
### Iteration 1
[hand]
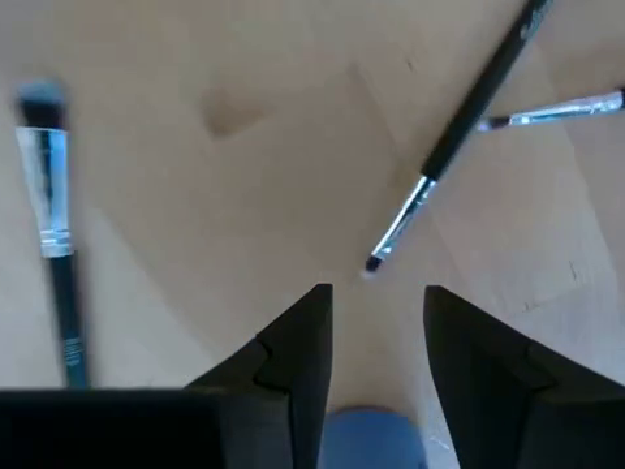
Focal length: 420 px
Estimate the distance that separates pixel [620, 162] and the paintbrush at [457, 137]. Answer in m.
0.052 meters

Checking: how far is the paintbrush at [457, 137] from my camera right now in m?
0.121 meters

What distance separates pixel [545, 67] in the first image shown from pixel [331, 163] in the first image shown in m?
0.067 meters


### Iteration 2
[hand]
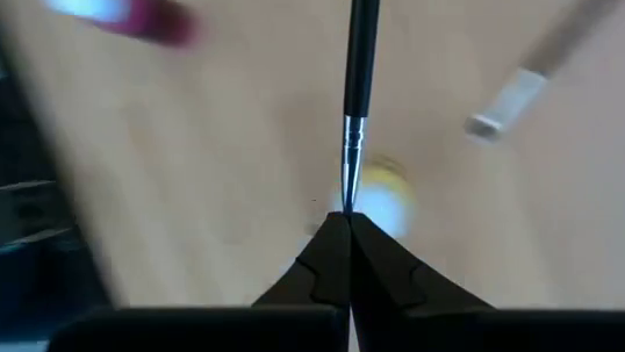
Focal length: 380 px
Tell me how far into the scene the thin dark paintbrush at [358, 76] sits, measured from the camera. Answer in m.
0.089 meters

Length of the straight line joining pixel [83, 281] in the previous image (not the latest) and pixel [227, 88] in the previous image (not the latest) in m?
0.085 meters

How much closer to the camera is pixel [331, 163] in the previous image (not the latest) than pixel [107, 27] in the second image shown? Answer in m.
0.069 meters

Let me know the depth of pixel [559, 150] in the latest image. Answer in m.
0.236 meters

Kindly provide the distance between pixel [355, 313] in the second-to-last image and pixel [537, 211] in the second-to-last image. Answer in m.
0.069 meters

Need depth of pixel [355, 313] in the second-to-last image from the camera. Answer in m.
0.149 meters

